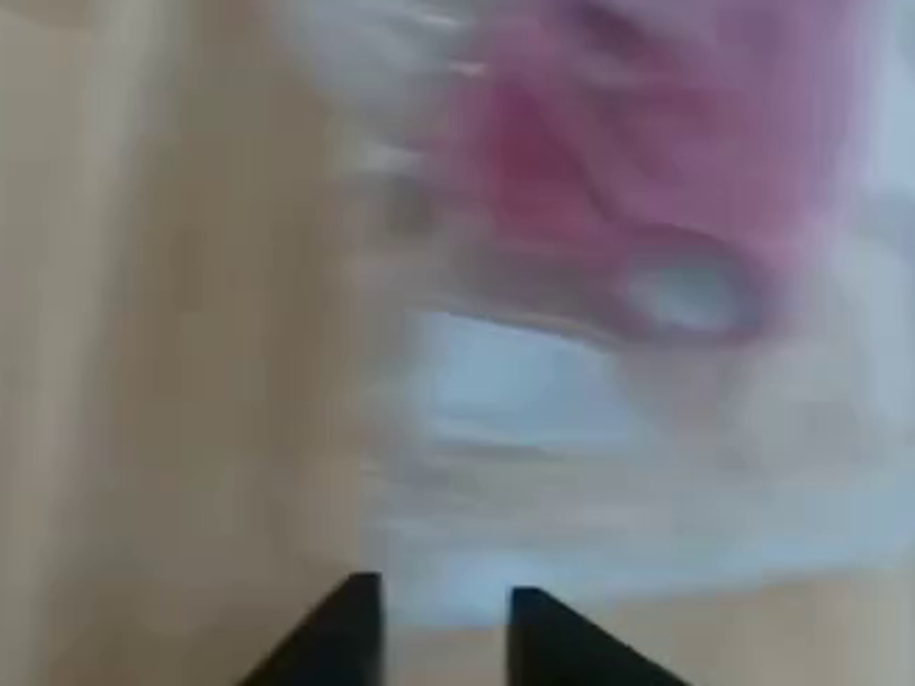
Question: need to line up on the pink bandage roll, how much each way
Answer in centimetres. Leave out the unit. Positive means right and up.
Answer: [+4.6, +5.2]

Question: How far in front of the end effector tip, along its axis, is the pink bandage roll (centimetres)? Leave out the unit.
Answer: 9.5

